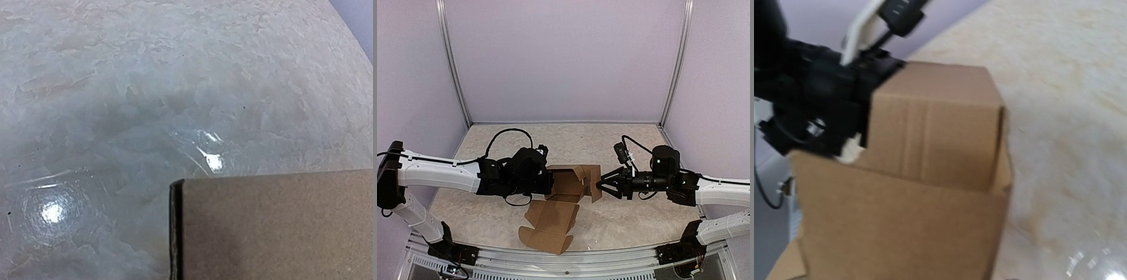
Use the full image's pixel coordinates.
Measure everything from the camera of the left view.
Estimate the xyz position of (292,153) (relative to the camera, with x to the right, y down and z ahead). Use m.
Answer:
(0.123, 0.015, 0.300)

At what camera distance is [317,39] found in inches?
16.95

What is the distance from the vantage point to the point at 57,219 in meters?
0.194

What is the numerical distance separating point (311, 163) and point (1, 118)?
337mm

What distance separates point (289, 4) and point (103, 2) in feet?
1.116

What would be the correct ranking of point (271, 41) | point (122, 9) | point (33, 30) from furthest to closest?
1. point (271, 41)
2. point (122, 9)
3. point (33, 30)

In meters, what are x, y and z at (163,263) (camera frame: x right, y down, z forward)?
(-0.019, 0.101, 0.208)

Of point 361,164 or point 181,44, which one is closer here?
point 181,44

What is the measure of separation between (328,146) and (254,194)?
1.051ft

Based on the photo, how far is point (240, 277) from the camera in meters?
0.048

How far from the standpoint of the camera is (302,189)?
0.196 ft

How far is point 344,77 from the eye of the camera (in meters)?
0.415

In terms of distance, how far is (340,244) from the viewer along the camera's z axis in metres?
0.051

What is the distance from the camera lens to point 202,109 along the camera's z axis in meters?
0.280

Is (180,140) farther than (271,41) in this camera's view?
No

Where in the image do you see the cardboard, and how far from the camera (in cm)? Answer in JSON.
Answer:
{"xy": [305, 259], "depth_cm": 5.0}

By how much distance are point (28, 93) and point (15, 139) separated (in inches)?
1.87

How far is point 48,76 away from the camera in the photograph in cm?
23.7
